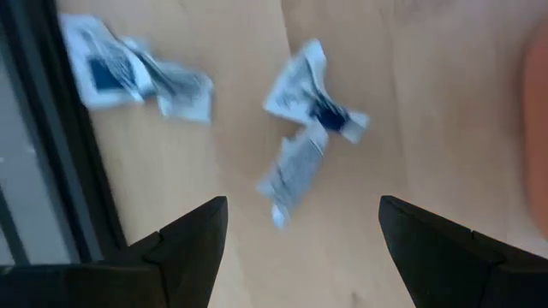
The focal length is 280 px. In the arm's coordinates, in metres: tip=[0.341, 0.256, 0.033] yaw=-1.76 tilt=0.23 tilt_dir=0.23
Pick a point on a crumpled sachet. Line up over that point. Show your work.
Crumpled sachet: at (312, 106)
Spot straight below the gripper: (302, 185)
Gap right in the picture ~ 0.005 m
Gap up in the picture ~ 0.040 m
Picture right, in the arm's axes = (cos(yaw), sin(yaw)) = (cos(-1.76), sin(-1.76)) = (-0.188, -0.982)
Picture up, in the arm's axes = (-sin(yaw), cos(yaw)) = (0.982, -0.188)
Move = gap right * picture right + gap up * picture up = 0.005 * (-0.188, -0.982) + 0.040 * (0.982, -0.188) = (0.038, -0.012) m
Goal = tip + move = (0.341, 0.256) + (0.038, -0.012) = (0.379, 0.244) m
Distance to move = sqrt(0.038**2 + (-0.012)**2) = 0.040 m
Lined up to begin with (within 0.02 m)? 0.040 >= 0.02, so no
